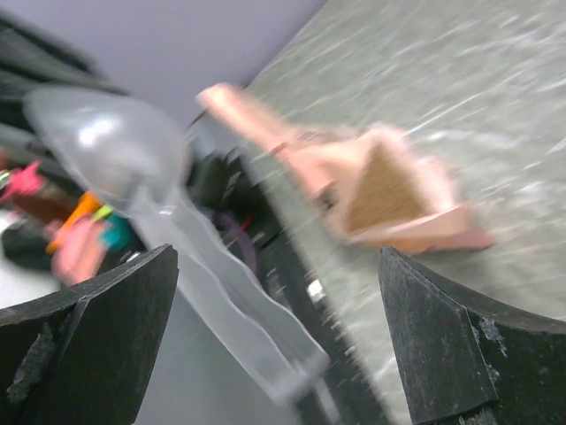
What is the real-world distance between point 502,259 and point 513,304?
0.049m

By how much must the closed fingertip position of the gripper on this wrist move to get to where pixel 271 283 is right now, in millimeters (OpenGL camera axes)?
(-23, -99, -409)

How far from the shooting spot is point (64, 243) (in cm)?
80.4

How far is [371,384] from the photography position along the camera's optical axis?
430 millimetres

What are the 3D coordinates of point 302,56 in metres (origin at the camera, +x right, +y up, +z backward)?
(0.025, 0.304, -0.683)

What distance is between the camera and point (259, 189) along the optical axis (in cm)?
64.1

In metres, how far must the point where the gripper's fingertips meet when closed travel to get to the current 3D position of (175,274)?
0.044

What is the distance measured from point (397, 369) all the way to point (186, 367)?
37.2 cm

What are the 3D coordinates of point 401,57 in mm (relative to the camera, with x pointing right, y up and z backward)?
(180, 245, -552)

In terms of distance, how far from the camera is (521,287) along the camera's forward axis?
1.233 feet

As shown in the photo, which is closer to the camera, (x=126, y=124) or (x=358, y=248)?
(x=126, y=124)

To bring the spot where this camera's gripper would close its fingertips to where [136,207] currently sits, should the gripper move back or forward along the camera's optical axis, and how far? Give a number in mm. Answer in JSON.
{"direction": "forward", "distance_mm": 27}

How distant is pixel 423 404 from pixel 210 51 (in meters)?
0.744

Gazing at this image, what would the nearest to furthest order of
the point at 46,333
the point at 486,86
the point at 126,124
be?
1. the point at 46,333
2. the point at 126,124
3. the point at 486,86

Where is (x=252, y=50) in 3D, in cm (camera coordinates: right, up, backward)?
(-7.9, 34.4, -74.3)

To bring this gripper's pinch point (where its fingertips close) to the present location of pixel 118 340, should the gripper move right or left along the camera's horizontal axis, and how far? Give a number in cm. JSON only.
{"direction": "left", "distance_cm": 4.4}

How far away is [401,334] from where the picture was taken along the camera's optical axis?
0.120 metres

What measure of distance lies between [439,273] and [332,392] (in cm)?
20.8

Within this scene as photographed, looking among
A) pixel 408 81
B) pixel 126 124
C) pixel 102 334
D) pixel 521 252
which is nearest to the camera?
pixel 102 334

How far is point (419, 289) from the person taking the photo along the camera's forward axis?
0.337 feet

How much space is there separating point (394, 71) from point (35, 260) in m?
2.941

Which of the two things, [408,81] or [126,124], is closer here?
[126,124]

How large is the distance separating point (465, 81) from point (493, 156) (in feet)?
0.401

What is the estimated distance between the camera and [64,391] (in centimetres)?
7.6

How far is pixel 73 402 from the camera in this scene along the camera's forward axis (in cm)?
8.0

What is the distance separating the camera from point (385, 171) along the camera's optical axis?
0.289m
